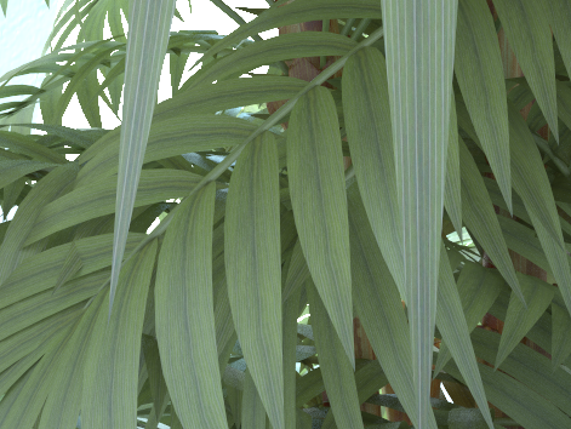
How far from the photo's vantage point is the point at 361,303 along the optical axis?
331 mm

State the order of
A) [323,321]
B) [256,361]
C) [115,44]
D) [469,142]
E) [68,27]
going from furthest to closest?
[68,27] → [115,44] → [469,142] → [323,321] → [256,361]

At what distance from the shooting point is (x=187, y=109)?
13.3 inches

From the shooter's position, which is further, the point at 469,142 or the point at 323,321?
the point at 469,142

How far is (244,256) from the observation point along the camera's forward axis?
287 millimetres

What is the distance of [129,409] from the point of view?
27 centimetres

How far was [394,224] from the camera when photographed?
307 millimetres

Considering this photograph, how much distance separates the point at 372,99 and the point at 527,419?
0.60 feet

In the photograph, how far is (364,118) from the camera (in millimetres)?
319

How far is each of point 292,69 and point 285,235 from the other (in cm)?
14

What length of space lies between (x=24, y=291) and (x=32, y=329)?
13 millimetres

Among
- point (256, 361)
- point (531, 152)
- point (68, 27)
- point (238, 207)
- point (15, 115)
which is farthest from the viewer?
point (68, 27)

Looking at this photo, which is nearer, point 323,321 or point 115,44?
point 323,321

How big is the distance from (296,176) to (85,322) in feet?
0.23

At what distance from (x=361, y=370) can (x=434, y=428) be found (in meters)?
0.17

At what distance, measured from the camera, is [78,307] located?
30cm

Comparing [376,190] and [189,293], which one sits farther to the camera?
[376,190]

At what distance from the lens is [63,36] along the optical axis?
71cm

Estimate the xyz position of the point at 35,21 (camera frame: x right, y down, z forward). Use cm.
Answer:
(-34, -26, 142)

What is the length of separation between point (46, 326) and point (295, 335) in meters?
0.08

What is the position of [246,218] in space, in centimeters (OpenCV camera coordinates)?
(-1, 0, 29)

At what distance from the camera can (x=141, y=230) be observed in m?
0.42

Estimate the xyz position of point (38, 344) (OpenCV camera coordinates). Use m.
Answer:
(-0.07, 0.04, 0.30)
